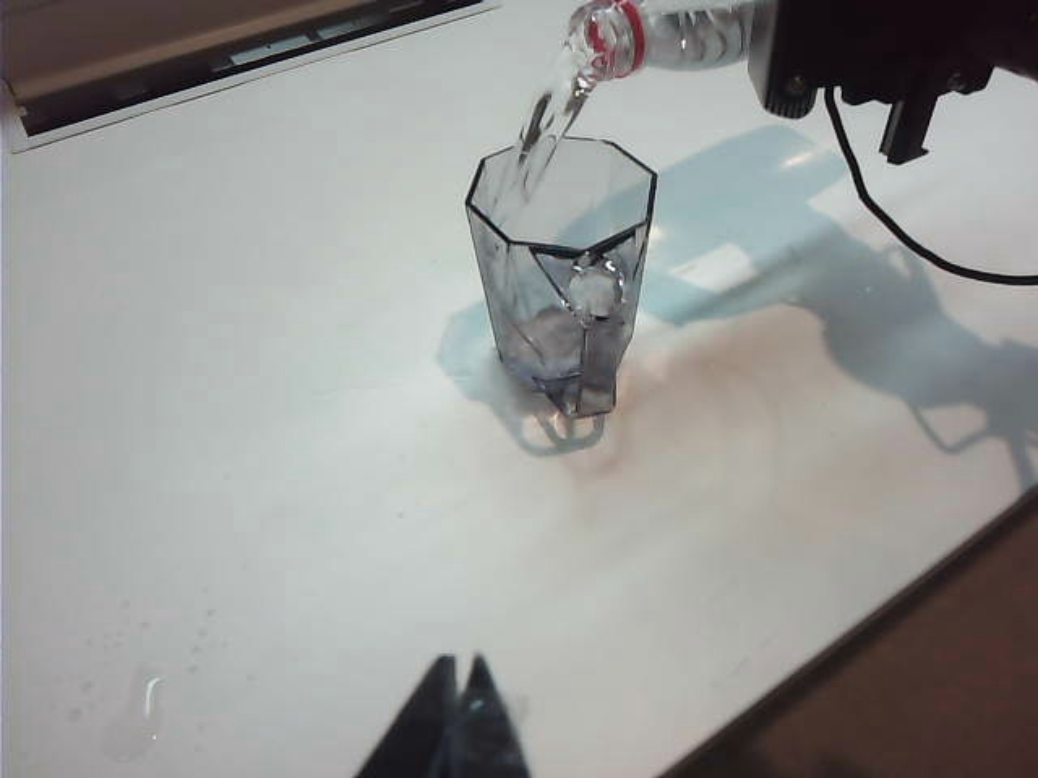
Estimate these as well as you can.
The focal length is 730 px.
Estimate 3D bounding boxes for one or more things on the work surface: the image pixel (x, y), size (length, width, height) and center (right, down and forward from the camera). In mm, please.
clear plastic cup: [560, 265], [93, 76, 106], [17, -42, 341] mm

